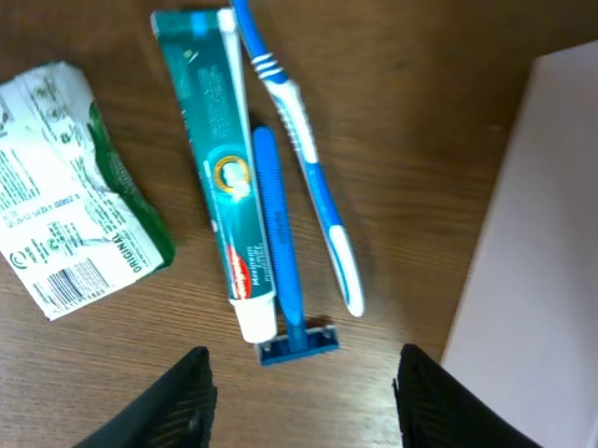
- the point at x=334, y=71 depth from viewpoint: 18.7 centimeters.
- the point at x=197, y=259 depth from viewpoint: 19.5 centimeters.
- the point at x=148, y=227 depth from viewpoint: 16.3 centimeters.
